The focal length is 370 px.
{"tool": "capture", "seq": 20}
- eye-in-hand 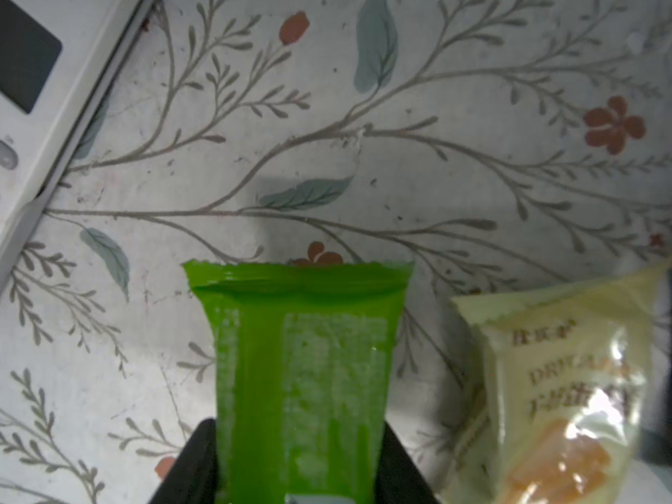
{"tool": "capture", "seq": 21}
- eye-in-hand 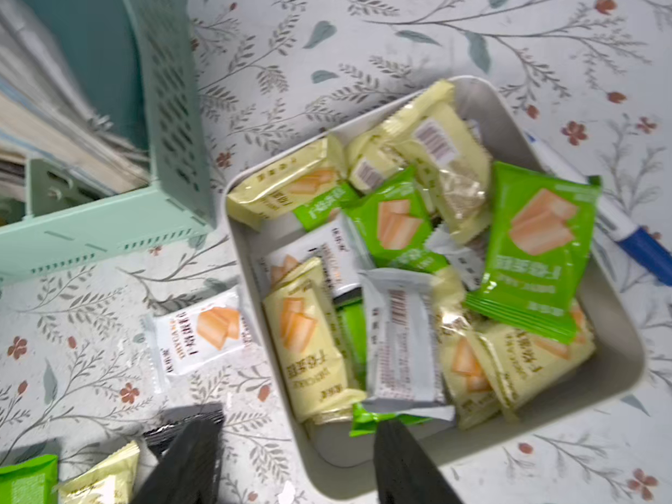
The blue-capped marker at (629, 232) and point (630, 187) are 40 millimeters apart.
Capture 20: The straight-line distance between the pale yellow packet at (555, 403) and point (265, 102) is 106 millimeters.
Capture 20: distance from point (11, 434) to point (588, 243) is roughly 210 millimeters
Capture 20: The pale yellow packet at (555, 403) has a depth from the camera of 96 millimeters.
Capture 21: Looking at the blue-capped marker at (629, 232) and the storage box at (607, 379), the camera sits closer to the storage box.
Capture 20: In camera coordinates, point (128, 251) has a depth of 117 millimeters.
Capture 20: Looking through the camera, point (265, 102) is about 106 millimeters away.
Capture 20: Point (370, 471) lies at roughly 72 millimeters from the camera.
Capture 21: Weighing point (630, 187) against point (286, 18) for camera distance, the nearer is point (630, 187).
